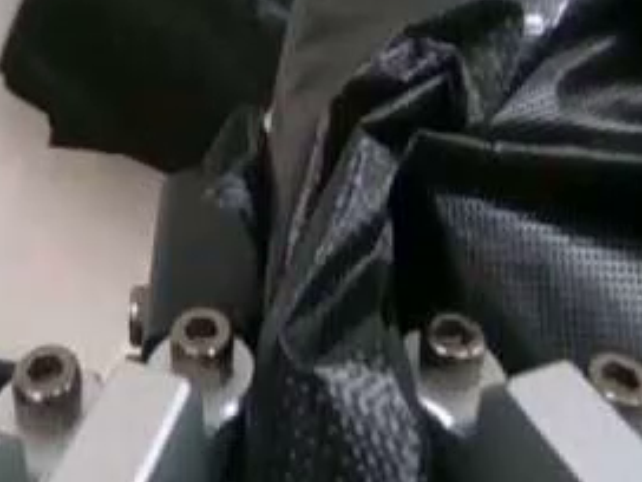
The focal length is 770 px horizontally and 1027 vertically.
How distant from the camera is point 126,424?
0.261ft

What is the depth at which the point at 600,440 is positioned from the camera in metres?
0.080

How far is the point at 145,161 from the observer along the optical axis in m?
0.411

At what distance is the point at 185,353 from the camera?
97mm

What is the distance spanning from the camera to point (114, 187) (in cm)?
45.7

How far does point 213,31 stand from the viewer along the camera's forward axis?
0.375m

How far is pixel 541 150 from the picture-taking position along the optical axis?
0.123 meters

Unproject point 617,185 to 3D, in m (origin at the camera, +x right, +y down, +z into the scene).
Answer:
(0.047, -0.007, 0.131)

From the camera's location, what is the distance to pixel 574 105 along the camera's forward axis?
0.126 metres

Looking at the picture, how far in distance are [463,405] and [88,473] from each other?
0.046m

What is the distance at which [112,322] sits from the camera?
1.690 feet

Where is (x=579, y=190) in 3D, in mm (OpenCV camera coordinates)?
(41, -6, 128)

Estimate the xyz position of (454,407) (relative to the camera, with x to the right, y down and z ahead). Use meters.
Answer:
(0.016, 0.015, 0.096)
